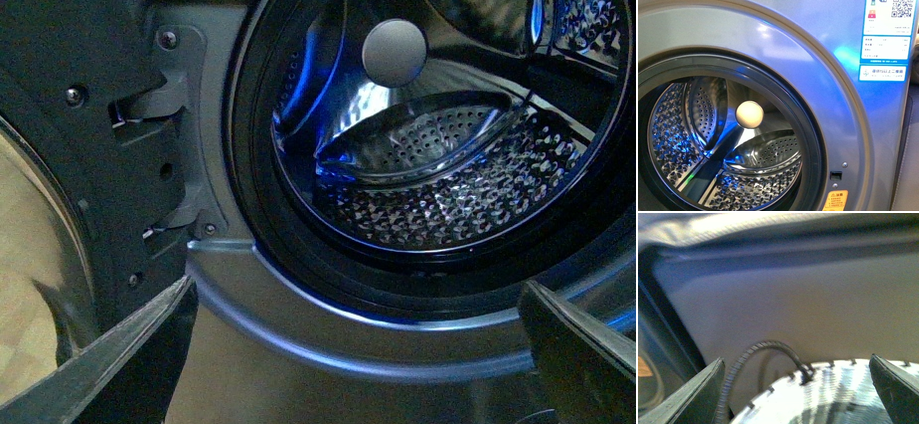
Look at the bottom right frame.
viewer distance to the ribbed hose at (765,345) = 0.23 m
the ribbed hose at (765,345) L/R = left
